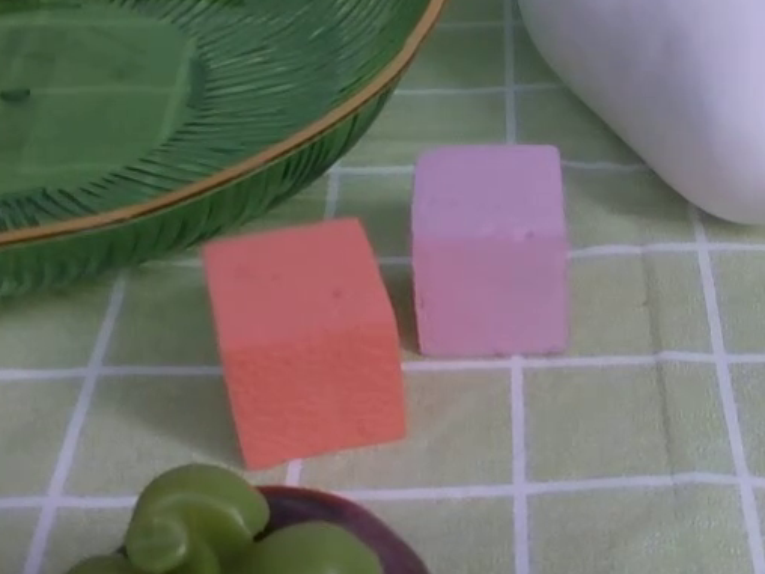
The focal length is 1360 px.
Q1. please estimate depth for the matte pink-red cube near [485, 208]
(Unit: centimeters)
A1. 29.8 cm

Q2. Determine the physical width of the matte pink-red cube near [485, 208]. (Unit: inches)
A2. 1.3 in

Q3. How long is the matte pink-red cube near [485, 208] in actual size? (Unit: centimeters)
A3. 4.8 cm

